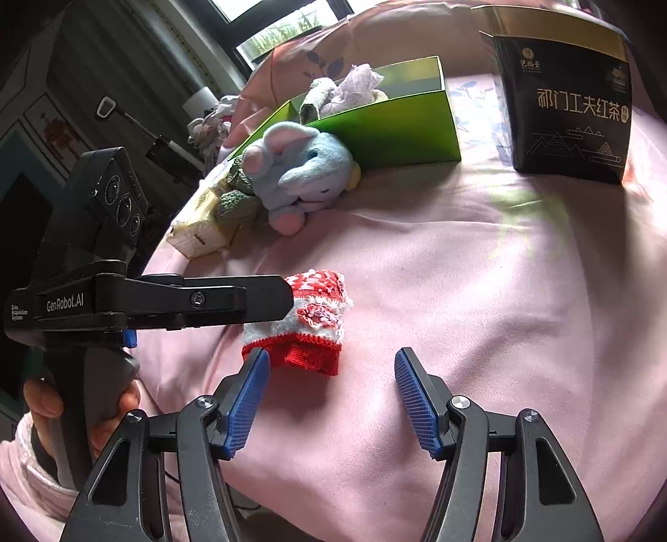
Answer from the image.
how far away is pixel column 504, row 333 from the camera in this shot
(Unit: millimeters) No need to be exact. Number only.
109

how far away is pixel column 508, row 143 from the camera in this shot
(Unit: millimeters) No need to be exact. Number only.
181

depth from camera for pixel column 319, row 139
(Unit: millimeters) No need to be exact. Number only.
200

